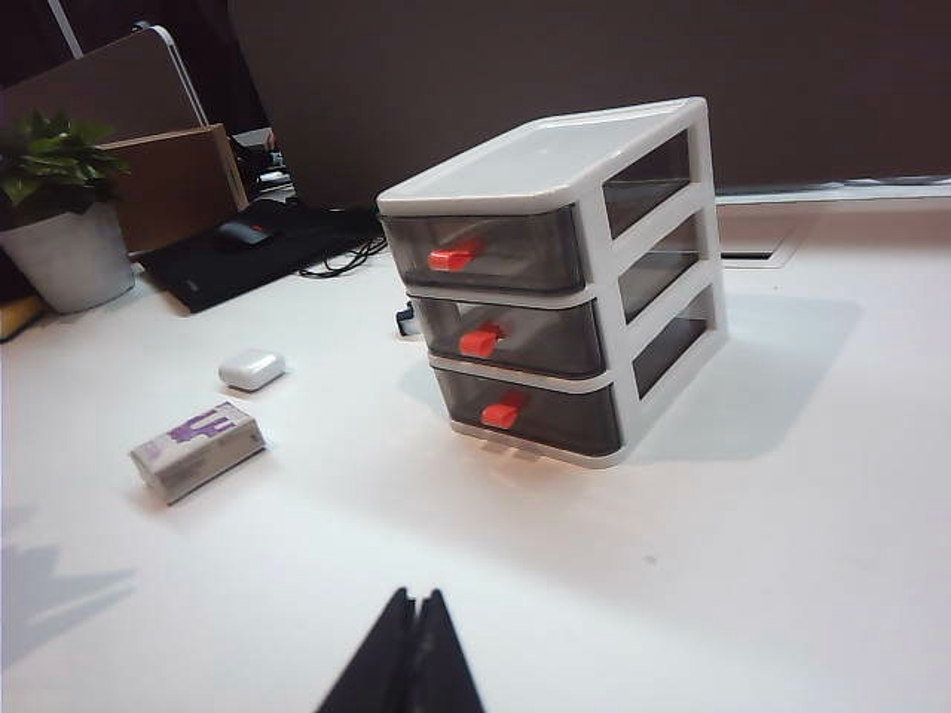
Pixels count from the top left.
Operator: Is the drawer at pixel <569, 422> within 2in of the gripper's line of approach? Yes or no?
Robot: no
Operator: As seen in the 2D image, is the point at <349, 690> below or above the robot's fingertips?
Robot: below
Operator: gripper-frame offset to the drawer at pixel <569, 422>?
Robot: right: 2.0in, then down: 5.8in, then forward: 9.4in
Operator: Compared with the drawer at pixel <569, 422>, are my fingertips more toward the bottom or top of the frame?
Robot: bottom
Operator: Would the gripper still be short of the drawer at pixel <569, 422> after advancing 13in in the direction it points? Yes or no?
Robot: no
